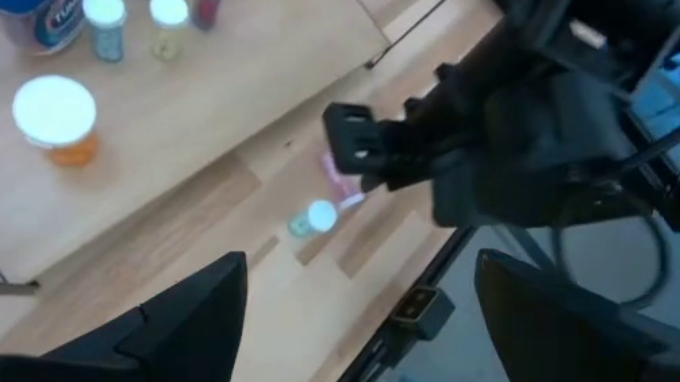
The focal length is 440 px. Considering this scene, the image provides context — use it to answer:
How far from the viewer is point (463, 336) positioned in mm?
1437

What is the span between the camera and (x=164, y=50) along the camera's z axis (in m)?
0.359

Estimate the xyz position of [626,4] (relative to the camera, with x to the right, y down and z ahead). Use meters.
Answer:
(0.138, -0.090, 0.216)

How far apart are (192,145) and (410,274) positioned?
0.263m

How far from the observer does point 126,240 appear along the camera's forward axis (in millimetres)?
364

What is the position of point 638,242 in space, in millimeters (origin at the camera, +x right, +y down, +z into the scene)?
(1330, 230, 1990)

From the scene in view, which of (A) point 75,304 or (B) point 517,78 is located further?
(A) point 75,304

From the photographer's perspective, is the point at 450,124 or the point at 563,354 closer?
the point at 563,354

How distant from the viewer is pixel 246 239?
40.9 cm

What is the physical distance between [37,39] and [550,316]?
35.7 centimetres

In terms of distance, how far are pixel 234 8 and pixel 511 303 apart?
15.54 inches

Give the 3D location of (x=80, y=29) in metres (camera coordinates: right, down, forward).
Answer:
(-0.202, -0.126, 0.331)

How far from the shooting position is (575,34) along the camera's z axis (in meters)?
0.230

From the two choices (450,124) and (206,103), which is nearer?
(450,124)

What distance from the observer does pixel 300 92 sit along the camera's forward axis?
41.7cm

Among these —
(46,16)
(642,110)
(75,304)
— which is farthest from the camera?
(642,110)

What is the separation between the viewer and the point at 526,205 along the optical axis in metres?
0.240

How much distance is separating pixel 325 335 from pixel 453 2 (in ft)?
1.531

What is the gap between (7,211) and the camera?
29.6 centimetres

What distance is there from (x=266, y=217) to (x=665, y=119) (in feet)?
7.828

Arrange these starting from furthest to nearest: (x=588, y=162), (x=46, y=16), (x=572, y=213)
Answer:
(x=46, y=16) > (x=572, y=213) > (x=588, y=162)

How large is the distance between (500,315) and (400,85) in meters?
0.462

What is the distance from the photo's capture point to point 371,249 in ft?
1.517
